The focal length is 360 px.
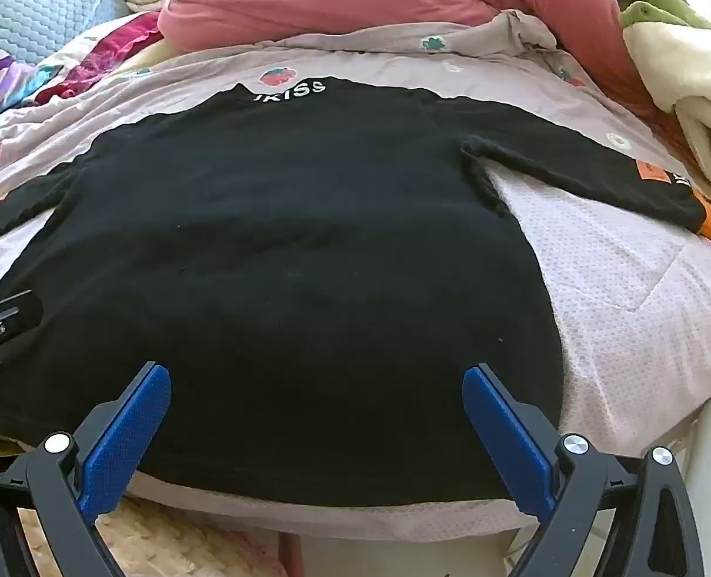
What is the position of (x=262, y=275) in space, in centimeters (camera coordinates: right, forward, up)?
(-5.7, 21.7, 0.8)

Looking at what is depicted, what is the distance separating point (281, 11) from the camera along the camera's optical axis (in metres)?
0.496

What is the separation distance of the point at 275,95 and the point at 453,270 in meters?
0.349

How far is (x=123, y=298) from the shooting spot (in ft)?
0.666

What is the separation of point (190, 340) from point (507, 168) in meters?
0.288

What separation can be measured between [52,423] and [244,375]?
0.140 meters

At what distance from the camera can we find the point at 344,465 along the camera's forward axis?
0.566 feet

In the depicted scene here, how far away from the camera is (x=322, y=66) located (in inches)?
19.40

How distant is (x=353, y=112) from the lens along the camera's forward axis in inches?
14.37

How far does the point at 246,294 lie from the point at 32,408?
0.175 m

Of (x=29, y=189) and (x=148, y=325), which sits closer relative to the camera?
(x=148, y=325)

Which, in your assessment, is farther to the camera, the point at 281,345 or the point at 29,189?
the point at 29,189

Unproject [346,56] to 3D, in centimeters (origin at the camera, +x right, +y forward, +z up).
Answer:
(-0.7, 51.4, 38.5)

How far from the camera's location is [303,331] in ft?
0.643

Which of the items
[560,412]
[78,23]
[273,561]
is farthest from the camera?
[78,23]

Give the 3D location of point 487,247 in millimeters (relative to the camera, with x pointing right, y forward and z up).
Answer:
(86, 222, 25)

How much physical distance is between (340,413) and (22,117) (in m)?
0.805

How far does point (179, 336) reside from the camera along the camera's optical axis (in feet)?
0.631

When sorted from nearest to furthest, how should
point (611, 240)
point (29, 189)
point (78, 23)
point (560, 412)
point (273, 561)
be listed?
1. point (560, 412)
2. point (611, 240)
3. point (273, 561)
4. point (29, 189)
5. point (78, 23)

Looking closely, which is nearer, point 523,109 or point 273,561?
point 273,561

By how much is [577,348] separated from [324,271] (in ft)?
0.548

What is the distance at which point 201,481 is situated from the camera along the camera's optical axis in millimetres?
172

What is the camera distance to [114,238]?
0.234 metres
